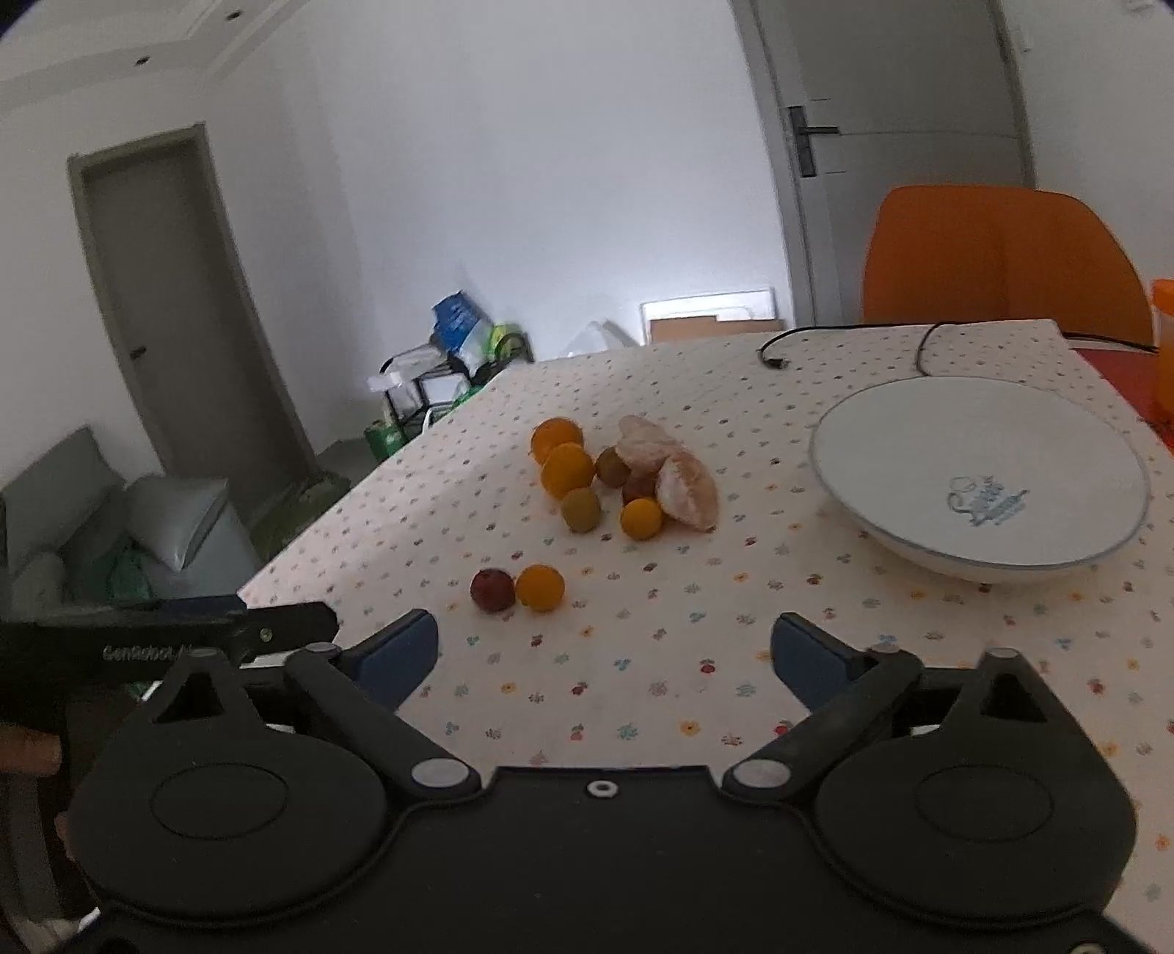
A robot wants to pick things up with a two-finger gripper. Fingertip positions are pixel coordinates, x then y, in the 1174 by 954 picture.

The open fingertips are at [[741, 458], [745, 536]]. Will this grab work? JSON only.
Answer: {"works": false, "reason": "misses"}

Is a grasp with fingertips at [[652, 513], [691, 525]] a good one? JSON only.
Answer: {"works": false, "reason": "finger_hits_object"}

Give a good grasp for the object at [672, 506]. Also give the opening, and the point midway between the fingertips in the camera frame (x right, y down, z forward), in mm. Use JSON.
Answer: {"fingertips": [[633, 494], [748, 511]], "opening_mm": 80, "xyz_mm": [52, 10, 333]}

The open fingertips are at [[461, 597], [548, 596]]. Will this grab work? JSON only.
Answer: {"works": false, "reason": "finger_hits_object"}

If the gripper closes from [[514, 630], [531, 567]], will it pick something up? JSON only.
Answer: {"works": true}

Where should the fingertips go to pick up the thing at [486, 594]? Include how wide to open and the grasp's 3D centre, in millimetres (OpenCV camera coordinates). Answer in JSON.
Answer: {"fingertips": [[454, 597], [594, 595]], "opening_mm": 87, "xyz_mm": [-46, 61, 296]}

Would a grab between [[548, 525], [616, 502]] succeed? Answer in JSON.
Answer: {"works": true}

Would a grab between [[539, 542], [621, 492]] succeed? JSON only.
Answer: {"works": true}

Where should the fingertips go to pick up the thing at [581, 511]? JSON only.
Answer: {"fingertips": [[555, 520], [614, 515]]}

